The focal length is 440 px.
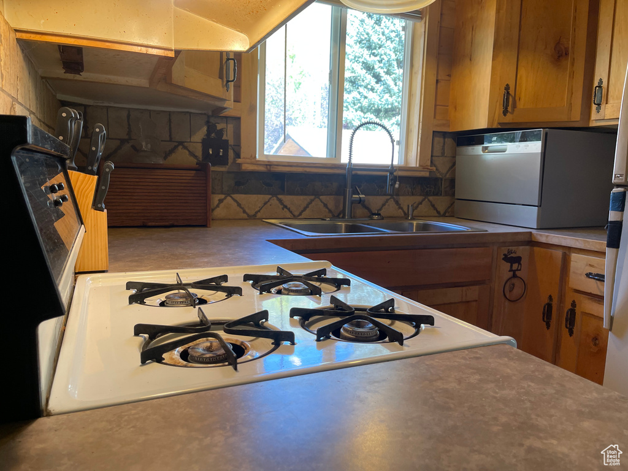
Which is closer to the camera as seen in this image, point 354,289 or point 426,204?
point 354,289

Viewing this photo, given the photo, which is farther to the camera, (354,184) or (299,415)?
(354,184)

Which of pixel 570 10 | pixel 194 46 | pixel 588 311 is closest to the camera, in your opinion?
pixel 194 46

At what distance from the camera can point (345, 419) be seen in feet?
1.36

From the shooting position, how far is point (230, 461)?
349mm

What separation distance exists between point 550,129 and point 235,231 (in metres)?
1.63

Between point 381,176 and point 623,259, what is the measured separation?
1.42 meters

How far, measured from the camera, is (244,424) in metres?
0.40

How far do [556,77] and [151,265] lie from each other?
2220 mm

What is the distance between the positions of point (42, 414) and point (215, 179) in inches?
77.7

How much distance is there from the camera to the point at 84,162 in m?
2.06

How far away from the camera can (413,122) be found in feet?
9.11

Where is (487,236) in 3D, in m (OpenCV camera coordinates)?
(0.79, 0.00, 2.01)

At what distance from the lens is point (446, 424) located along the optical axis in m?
0.41

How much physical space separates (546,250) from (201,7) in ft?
5.82

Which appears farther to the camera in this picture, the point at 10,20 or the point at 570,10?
the point at 570,10

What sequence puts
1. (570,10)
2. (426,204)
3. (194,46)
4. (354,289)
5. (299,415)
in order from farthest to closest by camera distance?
(426,204) → (570,10) → (194,46) → (354,289) → (299,415)

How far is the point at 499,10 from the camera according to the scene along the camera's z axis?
2320 mm

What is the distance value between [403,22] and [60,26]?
2242 millimetres

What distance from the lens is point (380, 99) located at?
276 cm

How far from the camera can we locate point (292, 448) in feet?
1.20

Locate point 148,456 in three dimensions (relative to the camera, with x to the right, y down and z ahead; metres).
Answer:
(-0.13, 0.18, 0.35)

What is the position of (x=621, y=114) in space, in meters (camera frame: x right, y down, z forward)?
(1.06, -0.42, 1.52)
